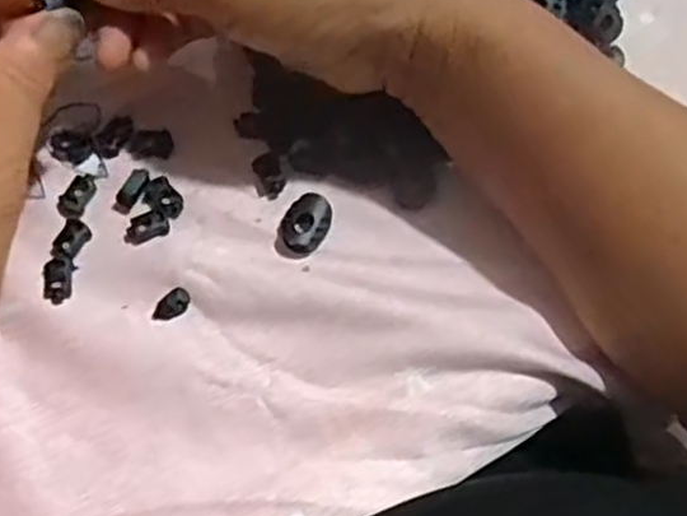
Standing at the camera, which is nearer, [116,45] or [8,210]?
[8,210]

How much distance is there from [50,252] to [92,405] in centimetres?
5.9

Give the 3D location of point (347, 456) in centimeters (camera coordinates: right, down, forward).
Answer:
(0.1, 6.9, 30.3)

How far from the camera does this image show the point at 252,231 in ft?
1.070

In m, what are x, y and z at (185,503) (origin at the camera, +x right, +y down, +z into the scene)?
(-0.055, 0.085, 0.296)

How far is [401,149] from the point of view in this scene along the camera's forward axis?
1.112ft

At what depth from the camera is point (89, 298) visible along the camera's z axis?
315mm

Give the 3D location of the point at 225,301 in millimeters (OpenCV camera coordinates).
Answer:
(-44, 16, 316)

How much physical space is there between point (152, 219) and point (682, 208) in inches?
7.35

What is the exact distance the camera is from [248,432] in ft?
0.993

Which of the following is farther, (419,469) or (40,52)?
(419,469)

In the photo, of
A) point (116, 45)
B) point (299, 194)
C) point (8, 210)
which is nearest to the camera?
point (8, 210)

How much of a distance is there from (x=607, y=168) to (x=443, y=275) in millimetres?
74

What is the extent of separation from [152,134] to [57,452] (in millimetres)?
125

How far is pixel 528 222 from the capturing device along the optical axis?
1.000 ft

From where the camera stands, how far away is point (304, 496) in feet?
0.972

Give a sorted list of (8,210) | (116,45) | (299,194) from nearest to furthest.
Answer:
(8,210) < (116,45) < (299,194)

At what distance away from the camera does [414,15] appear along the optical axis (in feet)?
0.872

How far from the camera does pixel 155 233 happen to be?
0.323 m

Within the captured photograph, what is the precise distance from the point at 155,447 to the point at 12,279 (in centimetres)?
8.3

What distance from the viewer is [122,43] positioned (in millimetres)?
291

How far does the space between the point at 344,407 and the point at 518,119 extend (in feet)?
0.382
